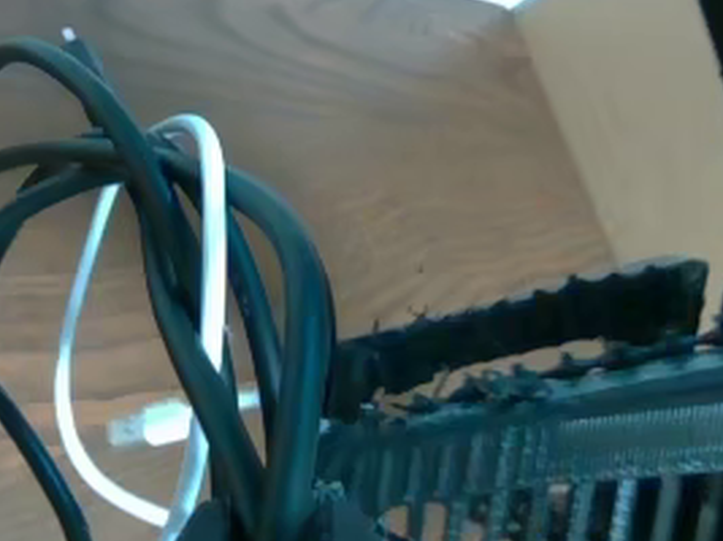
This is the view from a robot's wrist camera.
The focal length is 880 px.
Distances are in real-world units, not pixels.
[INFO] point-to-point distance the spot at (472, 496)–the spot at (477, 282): 61.1cm
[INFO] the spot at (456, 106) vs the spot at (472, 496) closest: The spot at (472, 496)
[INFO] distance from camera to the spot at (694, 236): 87.0cm
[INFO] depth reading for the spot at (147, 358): 45.5cm
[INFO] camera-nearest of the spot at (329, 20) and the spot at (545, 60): The spot at (329, 20)
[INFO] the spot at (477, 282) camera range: 71.9cm
